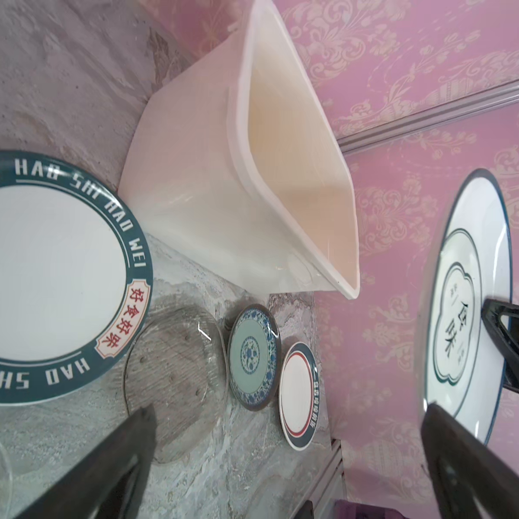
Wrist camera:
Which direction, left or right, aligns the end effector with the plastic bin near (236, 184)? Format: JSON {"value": "left"}
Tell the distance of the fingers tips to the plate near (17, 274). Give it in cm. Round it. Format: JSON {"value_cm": 25}
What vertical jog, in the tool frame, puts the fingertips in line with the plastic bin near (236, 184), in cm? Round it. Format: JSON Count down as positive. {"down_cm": -3}
